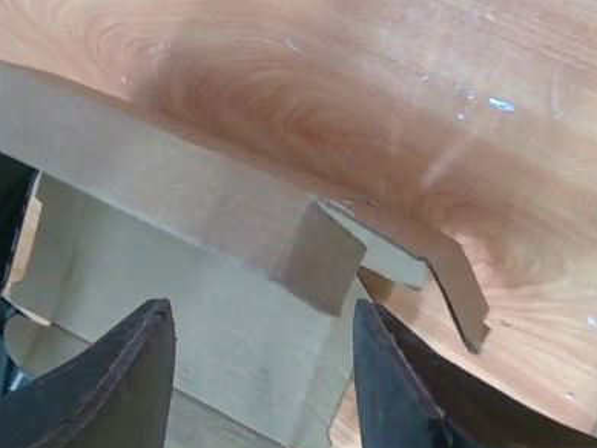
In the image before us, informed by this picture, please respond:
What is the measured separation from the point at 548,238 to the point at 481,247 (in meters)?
0.023

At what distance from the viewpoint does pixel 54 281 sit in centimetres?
29.3

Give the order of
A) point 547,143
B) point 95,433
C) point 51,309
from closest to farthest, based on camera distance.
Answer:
1. point 95,433
2. point 547,143
3. point 51,309

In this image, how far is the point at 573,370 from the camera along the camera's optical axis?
0.759 ft

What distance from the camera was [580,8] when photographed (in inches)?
8.05

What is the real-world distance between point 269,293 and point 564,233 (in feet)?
0.364

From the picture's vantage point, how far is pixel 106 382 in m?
0.094

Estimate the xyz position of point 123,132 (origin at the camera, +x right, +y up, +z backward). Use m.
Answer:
(-0.049, 0.025, -0.181)

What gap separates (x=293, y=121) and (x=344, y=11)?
4.5 centimetres

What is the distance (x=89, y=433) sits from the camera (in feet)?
0.264

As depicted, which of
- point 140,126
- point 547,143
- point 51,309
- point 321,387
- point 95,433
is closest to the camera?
point 95,433

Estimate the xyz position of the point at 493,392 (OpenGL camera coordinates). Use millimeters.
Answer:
(27, -23, -93)

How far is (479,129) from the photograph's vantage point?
226 mm

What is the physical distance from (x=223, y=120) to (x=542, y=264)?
134mm

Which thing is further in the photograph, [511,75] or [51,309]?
[51,309]

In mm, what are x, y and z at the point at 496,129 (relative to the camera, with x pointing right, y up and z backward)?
(66, 31, -224)

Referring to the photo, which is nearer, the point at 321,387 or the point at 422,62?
the point at 422,62

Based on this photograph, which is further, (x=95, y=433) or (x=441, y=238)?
(x=441, y=238)

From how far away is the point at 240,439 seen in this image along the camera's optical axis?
266mm

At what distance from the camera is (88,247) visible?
286 mm

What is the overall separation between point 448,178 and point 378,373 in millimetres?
136

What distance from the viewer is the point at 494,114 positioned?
0.223m
